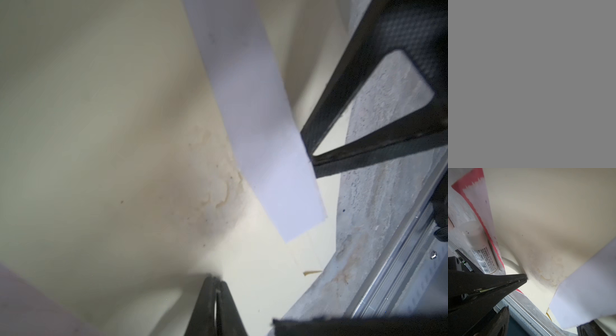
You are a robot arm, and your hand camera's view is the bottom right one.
Prompt: In the gripper's frame of reference, is the letter at pixel (614, 276) up or down from the jaws' axis, and how much? Reply in plain English.
Response: Looks like 5.5 centimeters up.

Prompt: how far left or right do the fingers have to go to be in line with the letter at pixel (614, 276)
Reply in plain English.
Response: Looks like 4.3 centimeters to the right.

Prompt: How far is the letter at pixel (614, 276) from me, looking through this camera? Reply in plain English.
Response: Somewhere near 5.4 centimeters.

